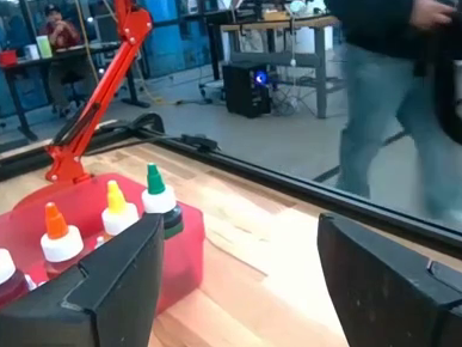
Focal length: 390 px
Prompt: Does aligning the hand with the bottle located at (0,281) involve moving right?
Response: No

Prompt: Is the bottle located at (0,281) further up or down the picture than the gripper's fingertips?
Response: Down

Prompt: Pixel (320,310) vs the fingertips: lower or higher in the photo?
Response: Lower

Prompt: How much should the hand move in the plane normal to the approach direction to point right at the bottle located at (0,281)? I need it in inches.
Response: left by 6.0, then down by 4.1

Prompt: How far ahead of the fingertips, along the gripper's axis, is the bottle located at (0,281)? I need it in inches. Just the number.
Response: 4.7

